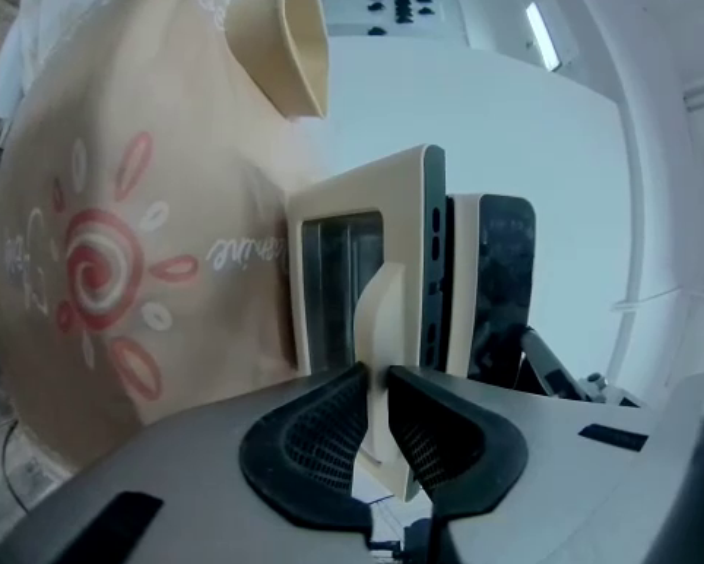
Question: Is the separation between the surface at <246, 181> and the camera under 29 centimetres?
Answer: Yes

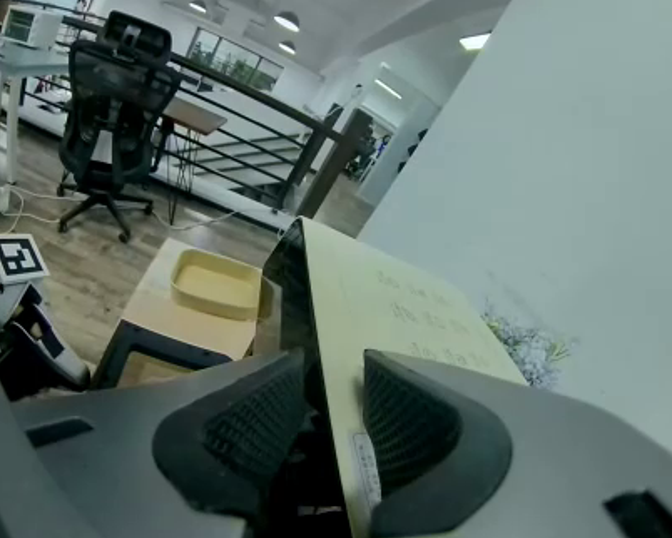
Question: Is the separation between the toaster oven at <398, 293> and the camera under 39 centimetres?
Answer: Yes

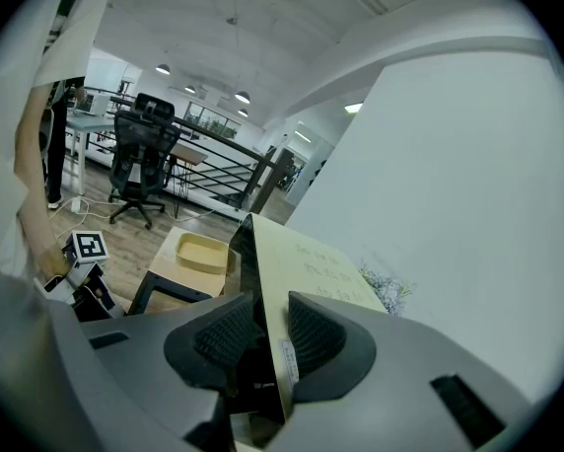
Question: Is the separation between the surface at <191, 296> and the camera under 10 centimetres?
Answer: No

